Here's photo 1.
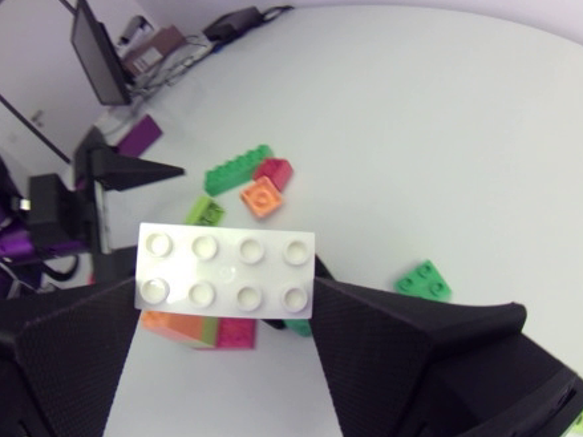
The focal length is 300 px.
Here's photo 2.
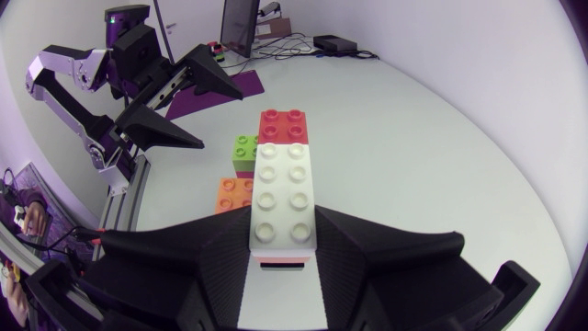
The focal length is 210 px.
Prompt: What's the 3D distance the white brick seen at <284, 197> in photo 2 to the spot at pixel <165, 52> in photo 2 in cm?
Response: Roughly 278.7 cm.

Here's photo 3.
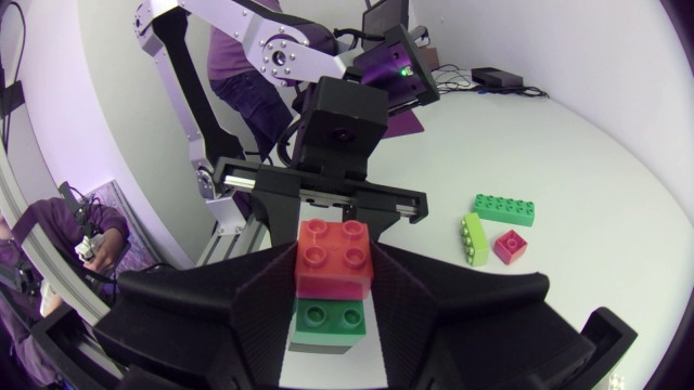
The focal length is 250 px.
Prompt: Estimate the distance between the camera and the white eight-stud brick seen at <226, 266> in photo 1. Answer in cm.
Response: Roughly 11.1 cm.

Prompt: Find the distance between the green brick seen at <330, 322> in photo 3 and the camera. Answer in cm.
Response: Roughly 9.5 cm.

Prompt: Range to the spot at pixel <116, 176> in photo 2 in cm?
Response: Roughly 32.1 cm.

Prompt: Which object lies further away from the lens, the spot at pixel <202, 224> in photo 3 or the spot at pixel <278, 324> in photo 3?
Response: The spot at pixel <202, 224> in photo 3.

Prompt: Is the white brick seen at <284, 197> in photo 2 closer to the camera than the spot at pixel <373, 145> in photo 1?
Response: Yes.

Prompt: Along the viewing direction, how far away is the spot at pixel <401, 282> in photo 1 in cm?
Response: Roughly 19.7 cm.

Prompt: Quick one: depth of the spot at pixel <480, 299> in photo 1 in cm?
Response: Roughly 18.0 cm.

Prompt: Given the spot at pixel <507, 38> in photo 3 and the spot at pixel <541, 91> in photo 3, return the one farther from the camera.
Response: The spot at pixel <507, 38> in photo 3.

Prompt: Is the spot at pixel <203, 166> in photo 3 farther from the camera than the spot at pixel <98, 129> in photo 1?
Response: No.

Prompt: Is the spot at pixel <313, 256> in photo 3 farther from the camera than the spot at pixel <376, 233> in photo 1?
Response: No.

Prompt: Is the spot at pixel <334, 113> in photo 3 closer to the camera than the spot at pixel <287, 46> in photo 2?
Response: Yes.

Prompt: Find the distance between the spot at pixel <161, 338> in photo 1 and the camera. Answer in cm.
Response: Roughly 28.4 cm.

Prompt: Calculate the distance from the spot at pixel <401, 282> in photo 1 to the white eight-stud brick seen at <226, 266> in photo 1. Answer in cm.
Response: Roughly 13.5 cm.

